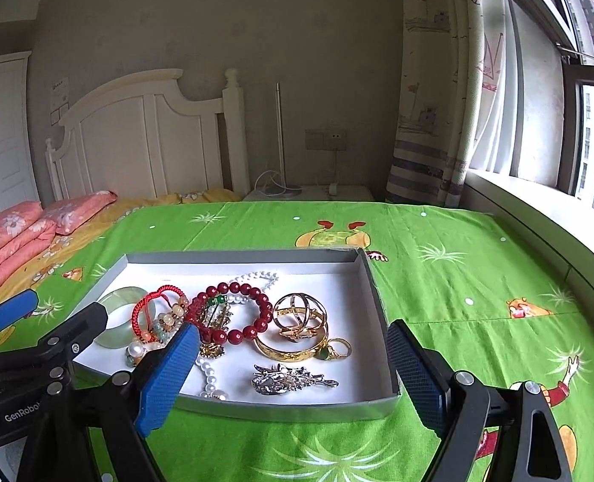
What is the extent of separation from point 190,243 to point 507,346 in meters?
0.42

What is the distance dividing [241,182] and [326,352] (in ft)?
3.47

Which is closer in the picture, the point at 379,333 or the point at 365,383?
the point at 365,383

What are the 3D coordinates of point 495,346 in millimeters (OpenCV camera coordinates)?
(175, 89, 167)

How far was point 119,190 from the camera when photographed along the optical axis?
4.048ft

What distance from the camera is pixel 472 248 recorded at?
1.048ft

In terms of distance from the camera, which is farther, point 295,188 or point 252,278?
point 295,188

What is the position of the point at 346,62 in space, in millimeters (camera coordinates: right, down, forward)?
(202, -739, 889)

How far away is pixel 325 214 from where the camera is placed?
438 millimetres

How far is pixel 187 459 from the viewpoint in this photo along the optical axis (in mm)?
109

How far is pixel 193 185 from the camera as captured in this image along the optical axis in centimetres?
118.2

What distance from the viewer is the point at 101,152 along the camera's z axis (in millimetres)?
1140

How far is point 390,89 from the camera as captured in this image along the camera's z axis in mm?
916

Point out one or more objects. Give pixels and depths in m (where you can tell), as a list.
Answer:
- tray [250, 258]: 0.282 m
- gold bangles [297, 332]
- red bead bracelet [235, 313]
- green bedspread [463, 281]: 0.253 m

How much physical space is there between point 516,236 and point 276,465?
19.06 inches

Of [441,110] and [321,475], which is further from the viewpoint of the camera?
[441,110]

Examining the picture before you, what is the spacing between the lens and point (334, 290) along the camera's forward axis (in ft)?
0.84

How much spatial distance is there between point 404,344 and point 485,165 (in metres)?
0.70
